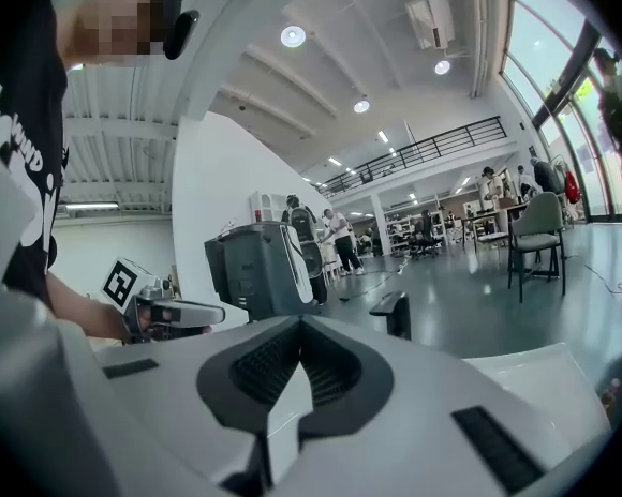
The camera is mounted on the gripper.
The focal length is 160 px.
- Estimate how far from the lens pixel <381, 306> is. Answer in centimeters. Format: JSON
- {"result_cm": 20.7}
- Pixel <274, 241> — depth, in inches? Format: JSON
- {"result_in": 51.0}
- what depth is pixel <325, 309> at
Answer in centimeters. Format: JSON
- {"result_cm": 186.2}
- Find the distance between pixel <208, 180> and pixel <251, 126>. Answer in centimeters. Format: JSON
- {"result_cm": 480.9}
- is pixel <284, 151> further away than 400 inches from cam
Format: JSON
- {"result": false}
